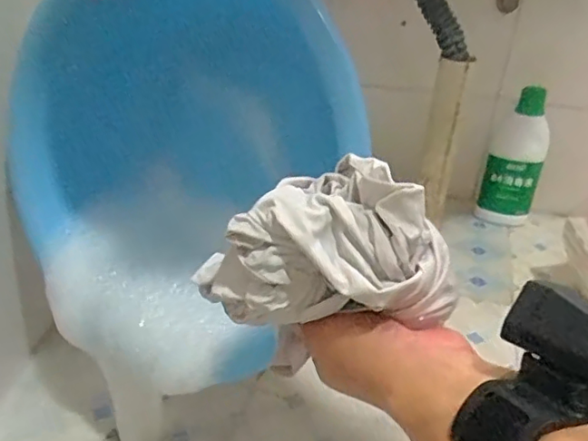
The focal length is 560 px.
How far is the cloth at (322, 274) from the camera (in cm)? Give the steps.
Edge pixels: (193, 281), (424, 191)
True span ≈ 14.6 cm
Span in the image = sqrt((424 - 193)^2 + (281 - 191)^2) = 248 px
Distance = focal length * true span / span in the image = 560 * 14.6 / 248 = 33.0 cm
